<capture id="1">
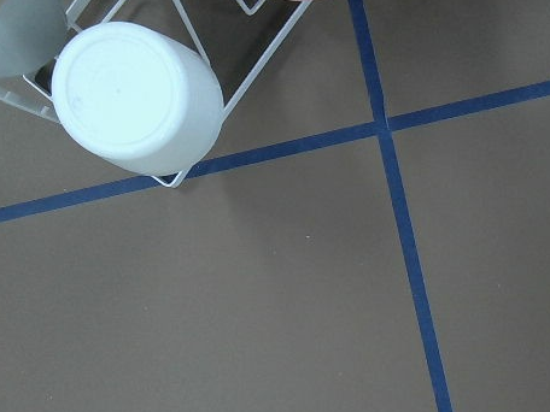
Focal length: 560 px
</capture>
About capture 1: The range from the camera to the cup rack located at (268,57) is 39.3 cm.
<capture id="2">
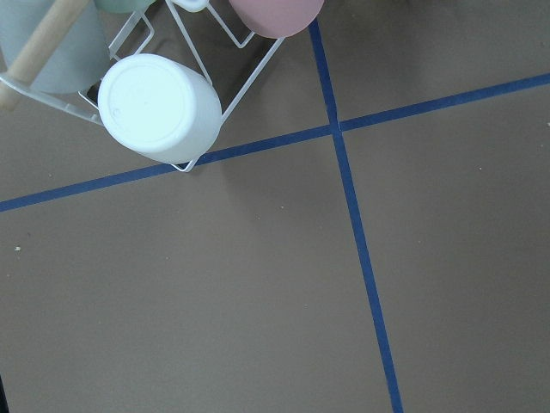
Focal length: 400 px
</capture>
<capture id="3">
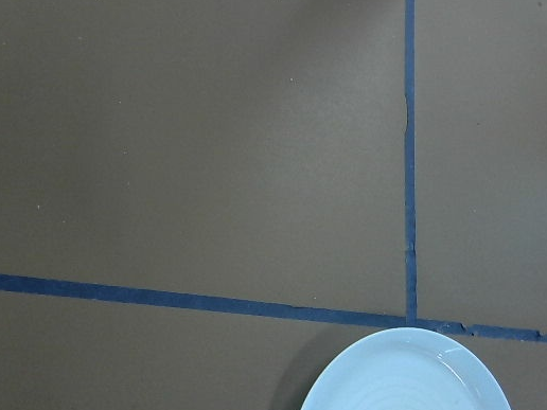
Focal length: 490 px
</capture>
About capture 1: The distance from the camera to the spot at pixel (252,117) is 39.5 cm.
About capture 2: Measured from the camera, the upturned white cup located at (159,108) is 22.9 cm away.
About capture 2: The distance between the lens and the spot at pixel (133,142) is 23.2 cm.
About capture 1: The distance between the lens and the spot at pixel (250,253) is 39.3 cm.
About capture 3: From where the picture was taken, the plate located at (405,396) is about 36.2 cm away.
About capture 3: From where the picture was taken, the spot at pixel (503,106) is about 47.0 cm away.
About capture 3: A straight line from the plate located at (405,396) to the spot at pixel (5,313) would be 27.7 cm long.
